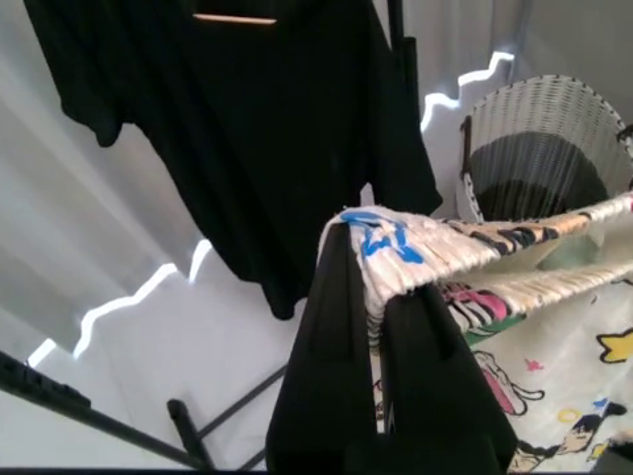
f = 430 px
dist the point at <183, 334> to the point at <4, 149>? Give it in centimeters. 64.4 cm
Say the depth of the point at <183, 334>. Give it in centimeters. 126.4 cm
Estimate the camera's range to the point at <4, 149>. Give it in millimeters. 978 mm
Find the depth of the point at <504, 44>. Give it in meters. 1.661 m
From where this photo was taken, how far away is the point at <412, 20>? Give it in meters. 1.389 m
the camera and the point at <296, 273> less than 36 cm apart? nope
